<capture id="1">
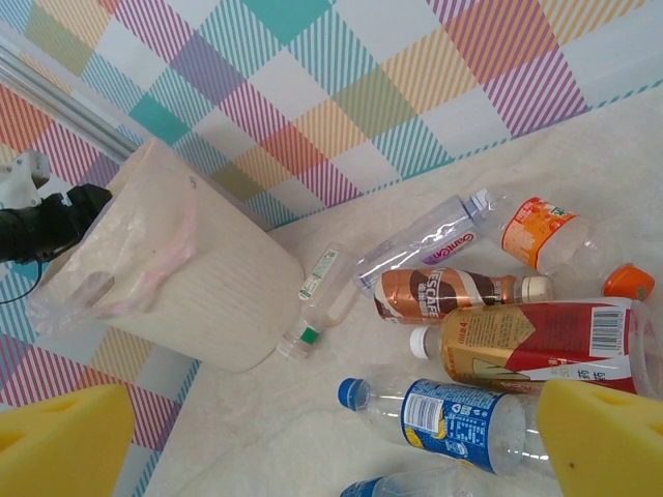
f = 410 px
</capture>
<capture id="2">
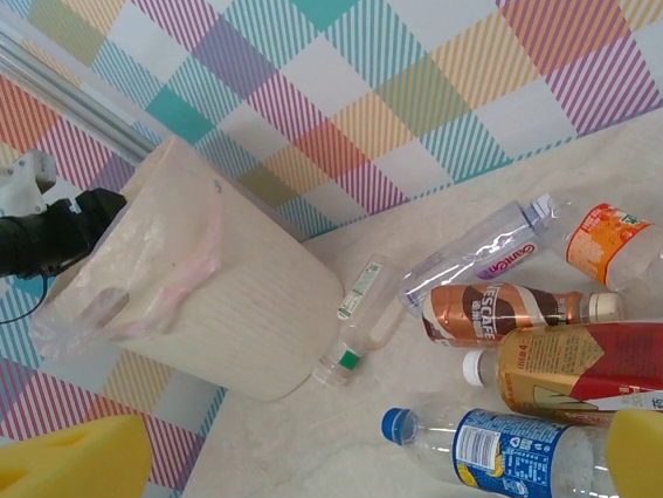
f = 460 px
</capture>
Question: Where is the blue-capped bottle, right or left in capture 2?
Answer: right

